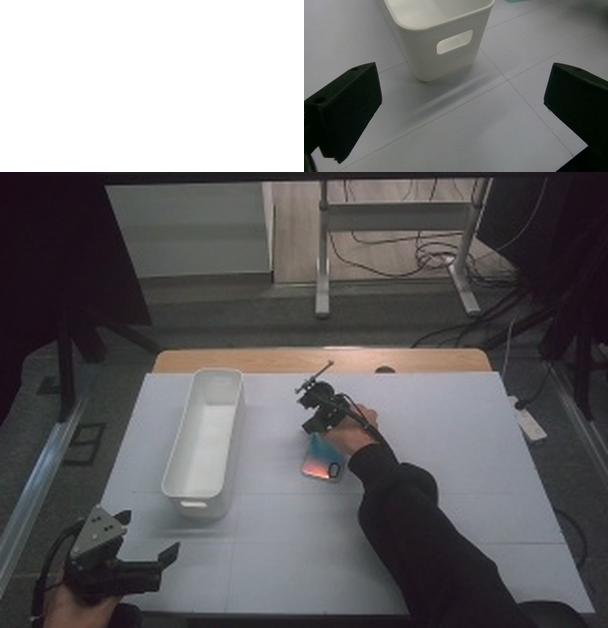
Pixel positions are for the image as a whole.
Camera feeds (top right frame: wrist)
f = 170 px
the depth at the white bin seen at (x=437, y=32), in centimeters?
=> Approximately 14.5 cm
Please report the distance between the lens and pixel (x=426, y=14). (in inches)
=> Approximately 11.1 in
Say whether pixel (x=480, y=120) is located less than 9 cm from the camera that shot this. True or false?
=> False
